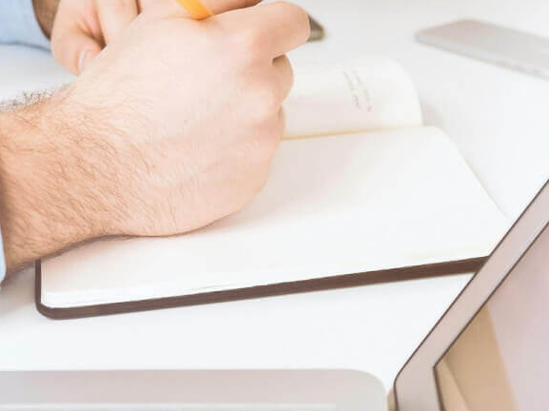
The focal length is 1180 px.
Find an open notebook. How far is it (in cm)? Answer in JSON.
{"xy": [306, 209], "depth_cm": 51.7}
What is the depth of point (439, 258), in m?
0.483
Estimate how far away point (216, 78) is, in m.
0.511
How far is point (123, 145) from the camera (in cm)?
50.8
